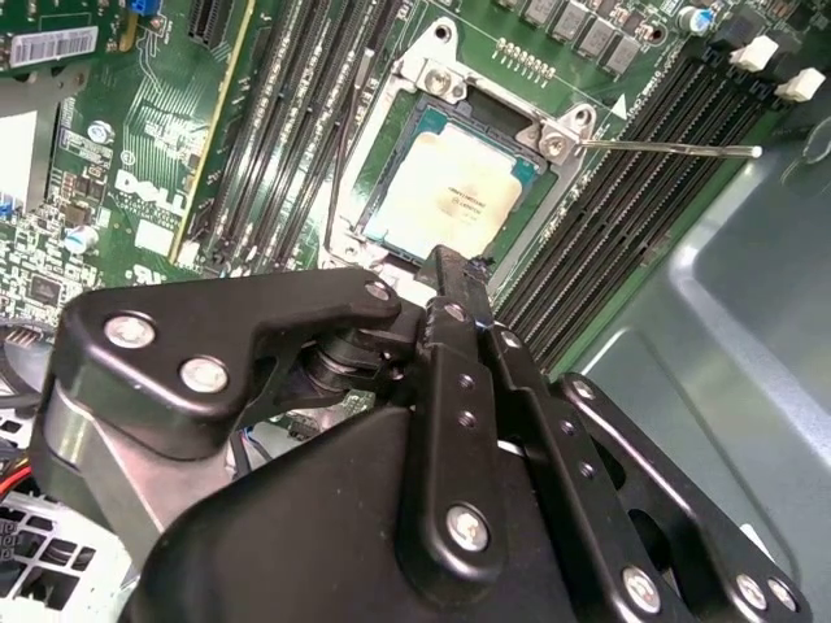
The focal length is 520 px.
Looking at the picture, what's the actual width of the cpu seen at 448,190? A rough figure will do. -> I'd estimate 4 cm.
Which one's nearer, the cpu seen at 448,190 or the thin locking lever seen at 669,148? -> The thin locking lever, it seems.
